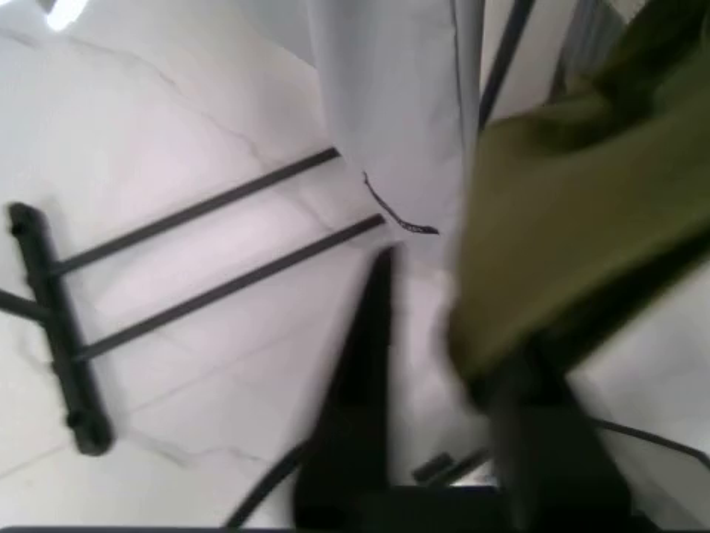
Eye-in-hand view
how far away is the spot at (x=133, y=364) from the spot at (x=156, y=259)
Use millimeters.
160
Distance of the spot at (x=241, y=360) from the lens? Use millimeters.
700
Estimate the distance from the camera to the spot at (x=31, y=367). Use millimeters.
702
distance from camera to the spot at (x=22, y=157)? Use millimeters.
811
